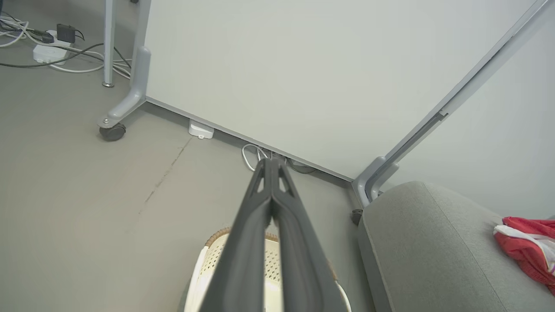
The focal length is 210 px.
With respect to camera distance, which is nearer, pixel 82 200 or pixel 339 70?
pixel 82 200

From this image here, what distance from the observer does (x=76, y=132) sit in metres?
0.591

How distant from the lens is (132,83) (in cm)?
68.7

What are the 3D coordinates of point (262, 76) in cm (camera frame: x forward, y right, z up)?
(68.5, -4.5, 23.5)

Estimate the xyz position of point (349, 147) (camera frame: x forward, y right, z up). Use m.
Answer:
(0.844, 0.289, 0.009)

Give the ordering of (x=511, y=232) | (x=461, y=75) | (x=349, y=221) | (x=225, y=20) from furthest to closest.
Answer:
1. (x=349, y=221)
2. (x=461, y=75)
3. (x=225, y=20)
4. (x=511, y=232)

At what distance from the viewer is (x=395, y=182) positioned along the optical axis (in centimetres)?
95.6

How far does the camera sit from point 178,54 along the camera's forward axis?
64.7cm

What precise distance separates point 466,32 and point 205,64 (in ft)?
2.586

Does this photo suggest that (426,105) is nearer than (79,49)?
Yes

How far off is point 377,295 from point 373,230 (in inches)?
6.76

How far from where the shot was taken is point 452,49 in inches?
24.35

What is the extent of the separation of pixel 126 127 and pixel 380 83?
2.788 ft

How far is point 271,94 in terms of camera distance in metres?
0.721

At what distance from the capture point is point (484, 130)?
0.775 meters

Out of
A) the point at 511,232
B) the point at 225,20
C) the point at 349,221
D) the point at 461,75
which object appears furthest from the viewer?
the point at 349,221

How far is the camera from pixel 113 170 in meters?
0.562

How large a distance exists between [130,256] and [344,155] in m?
0.761

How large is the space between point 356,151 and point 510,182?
30.95 inches

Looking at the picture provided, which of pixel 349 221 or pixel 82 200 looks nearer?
pixel 82 200

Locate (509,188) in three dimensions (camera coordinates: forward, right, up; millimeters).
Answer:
(952, 1113, -190)

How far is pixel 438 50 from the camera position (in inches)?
24.49

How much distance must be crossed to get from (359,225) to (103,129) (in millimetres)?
864
